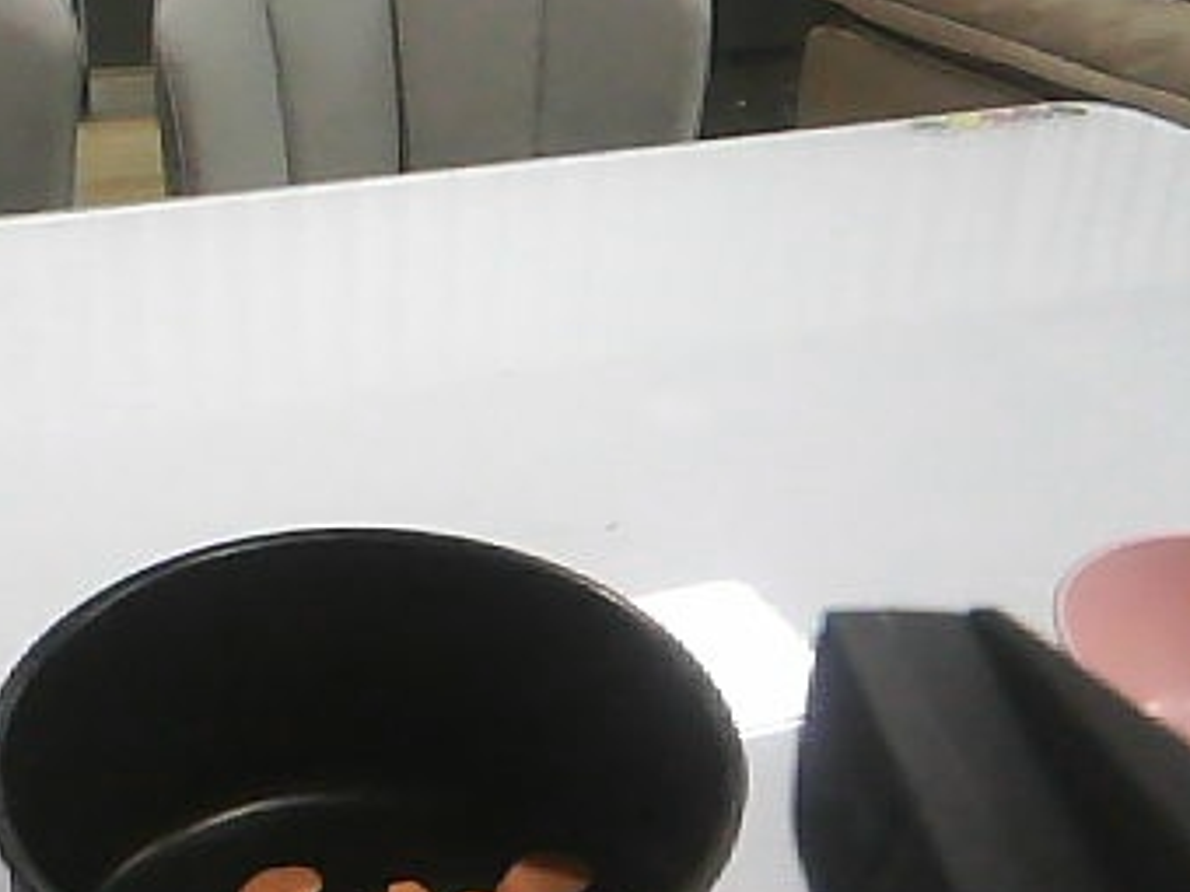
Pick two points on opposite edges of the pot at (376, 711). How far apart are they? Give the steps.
Real span ≈ 14.0 cm
Edges: (12, 874), (719, 874)
Span in pixels = 719 - 12 = 707 px
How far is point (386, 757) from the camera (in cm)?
47.7
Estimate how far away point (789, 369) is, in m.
0.76
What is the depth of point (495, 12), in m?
1.38
